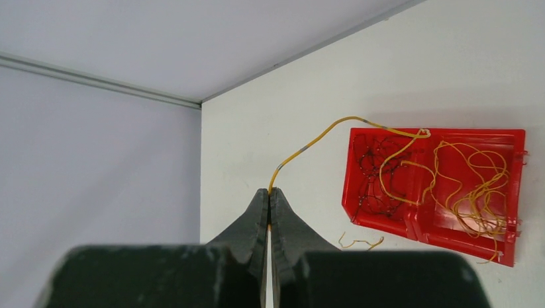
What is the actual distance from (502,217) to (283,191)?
43.9 centimetres

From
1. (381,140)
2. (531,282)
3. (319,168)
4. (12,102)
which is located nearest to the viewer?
(531,282)

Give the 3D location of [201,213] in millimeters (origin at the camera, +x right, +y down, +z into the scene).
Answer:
(-245, 208, 987)

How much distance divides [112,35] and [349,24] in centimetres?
52.8

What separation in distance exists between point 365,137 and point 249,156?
1.302 feet

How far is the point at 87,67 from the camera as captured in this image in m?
0.783

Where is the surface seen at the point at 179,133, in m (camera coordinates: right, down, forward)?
(-0.342, -0.074, 1.050)

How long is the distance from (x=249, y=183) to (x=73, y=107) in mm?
550

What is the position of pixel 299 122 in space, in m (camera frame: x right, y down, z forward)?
(0.067, -0.077, 0.708)

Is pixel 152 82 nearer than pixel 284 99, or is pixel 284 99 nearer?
pixel 284 99

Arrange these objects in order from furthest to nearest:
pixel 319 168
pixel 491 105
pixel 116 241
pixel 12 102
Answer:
pixel 116 241, pixel 12 102, pixel 319 168, pixel 491 105

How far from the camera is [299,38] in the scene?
0.668m

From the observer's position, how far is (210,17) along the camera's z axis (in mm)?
588

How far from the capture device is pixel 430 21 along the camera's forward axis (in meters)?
0.510

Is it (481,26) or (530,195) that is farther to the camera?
(481,26)

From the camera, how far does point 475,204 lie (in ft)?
1.411

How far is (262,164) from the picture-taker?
31.03 inches

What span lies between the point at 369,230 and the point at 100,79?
2.810ft

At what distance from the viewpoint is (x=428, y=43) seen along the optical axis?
50.7 centimetres

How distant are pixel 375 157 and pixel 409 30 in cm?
24.7

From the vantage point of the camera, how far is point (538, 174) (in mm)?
389

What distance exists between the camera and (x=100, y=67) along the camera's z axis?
790 mm

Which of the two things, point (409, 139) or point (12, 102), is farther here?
point (12, 102)
